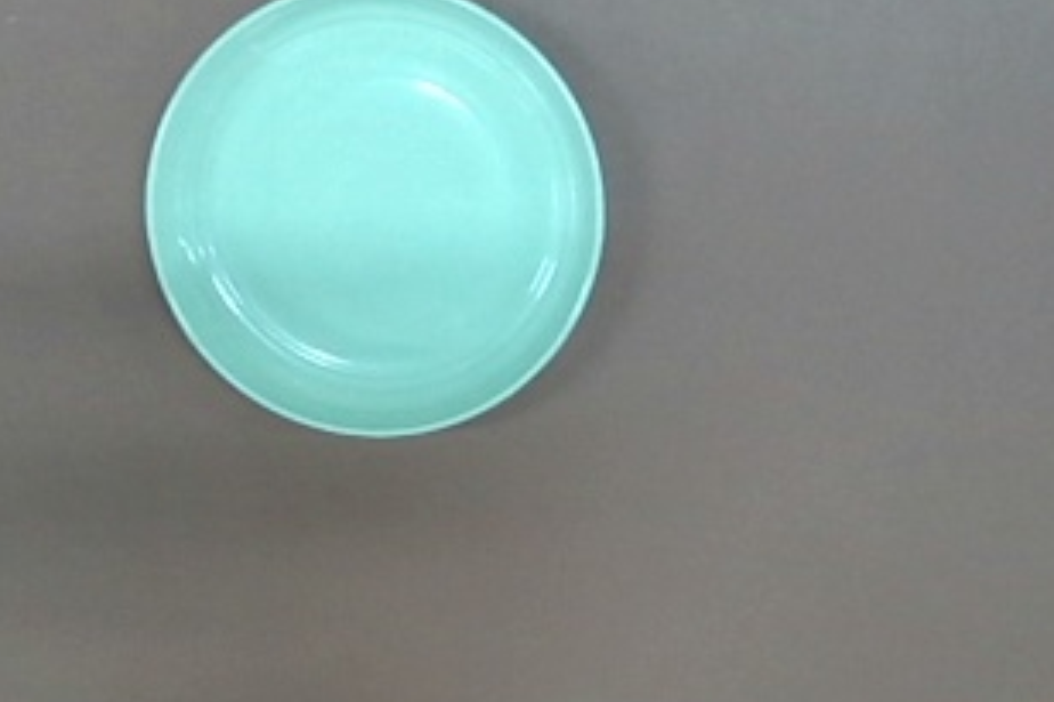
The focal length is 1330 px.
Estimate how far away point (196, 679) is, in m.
0.643
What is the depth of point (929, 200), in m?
0.585
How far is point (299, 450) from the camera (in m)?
0.618
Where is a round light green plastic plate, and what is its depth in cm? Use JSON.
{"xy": [374, 207], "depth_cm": 59.3}
